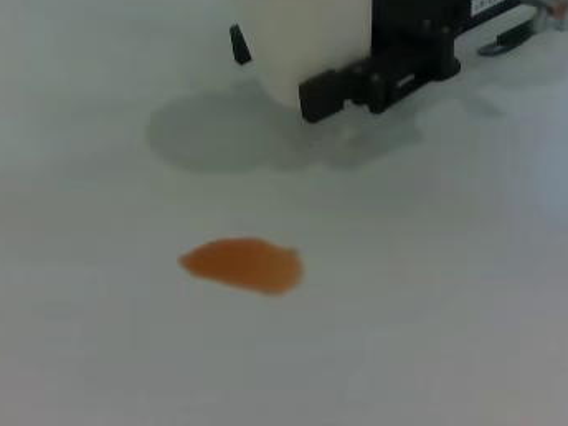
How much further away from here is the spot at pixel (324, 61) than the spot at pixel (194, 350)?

~3.0 in

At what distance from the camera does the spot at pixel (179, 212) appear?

~16.7 in

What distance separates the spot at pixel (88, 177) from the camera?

~17.3 in

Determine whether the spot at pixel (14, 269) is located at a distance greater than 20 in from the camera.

no

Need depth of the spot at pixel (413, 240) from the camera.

~16.6 in

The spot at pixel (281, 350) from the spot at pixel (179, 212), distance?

~3.6 in

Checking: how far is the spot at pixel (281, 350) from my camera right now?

~14.2 in

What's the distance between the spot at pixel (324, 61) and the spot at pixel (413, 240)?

~3.3 in

